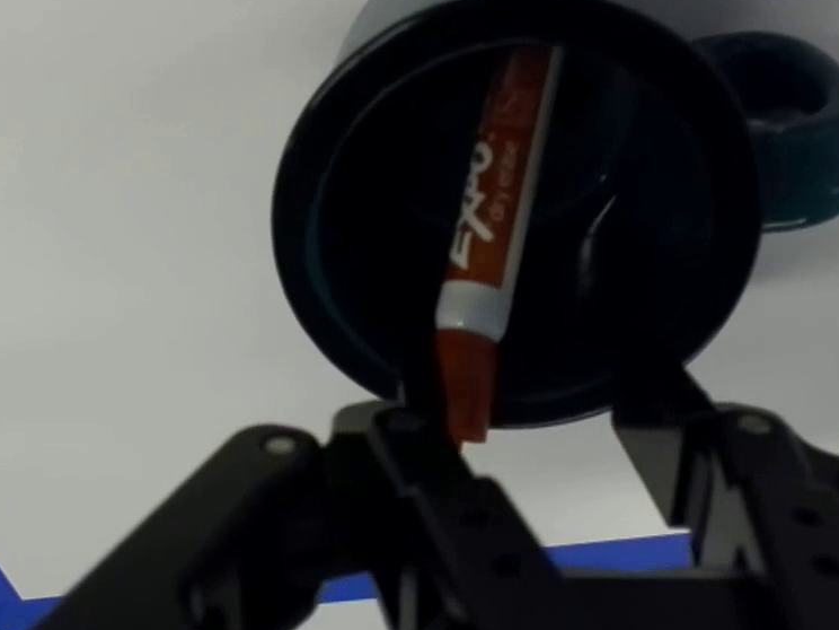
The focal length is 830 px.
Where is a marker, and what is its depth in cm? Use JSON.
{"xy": [492, 200], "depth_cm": 19.7}
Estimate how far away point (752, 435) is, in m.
0.123
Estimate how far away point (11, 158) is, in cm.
27.8
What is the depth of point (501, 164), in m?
0.199
